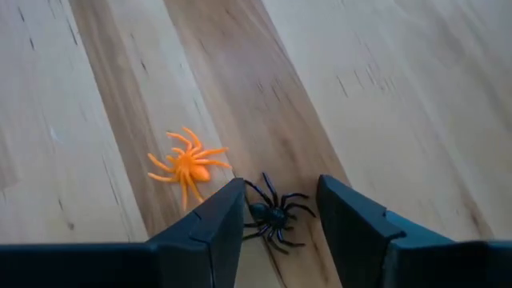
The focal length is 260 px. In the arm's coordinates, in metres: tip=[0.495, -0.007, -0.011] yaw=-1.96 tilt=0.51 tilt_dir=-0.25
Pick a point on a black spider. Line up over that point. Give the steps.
Black spider: at (275, 215)
Where the gripper would land: (285, 187)
Error right in the picture ≈ -0.004 m
Error up in the picture ≈ -0.011 m
Picture right, in the arm's axes = (cos(yaw), sin(yaw)) = (cos(-1.96), sin(-1.96)) = (-0.379, -0.925)
Picture up, in the arm's axes = (-sin(yaw), cos(yaw)) = (0.925, -0.379)
Move = error right × picture right + error up × picture up = -0.004 × (-0.379, -0.925) + (-0.011) × (0.925, -0.379) = (-0.009, 0.008) m
Target = tip + move = (0.495, -0.007) + (-0.009, 0.008) = (0.486, 0.001) m
Distance to move = √((-0.009)² + 0.008²) = 0.012 m
Lined up already (within 0.02 m)? 0.012 < 0.02, so yes
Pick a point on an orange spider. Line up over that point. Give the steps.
Orange spider: at (188, 166)
Where the gripper would land: (285, 187)
Error right in the picture ≈ -0.040 m
Error up in the picture ≈ 0.008 m
Picture right, in the arm's axes = (cos(yaw), sin(yaw)) = (cos(-1.96), sin(-1.96)) = (-0.379, -0.925)
Picture up, in the arm's axes = (-sin(yaw), cos(yaw)) = (0.925, -0.379)
Move = error right × picture right + error up × picture up = -0.040 × (-0.379, -0.925) + 0.008 × (0.925, -0.379) = (0.023, 0.034) m
Target = tip + move = (0.495, -0.007) + (0.023, 0.034) = (0.518, 0.027) m
Distance to move = √(0.023² + 0.034²) = 0.041 m
Lined up already (within 0.02 m)? 0.041 ≥ 0.02, so no
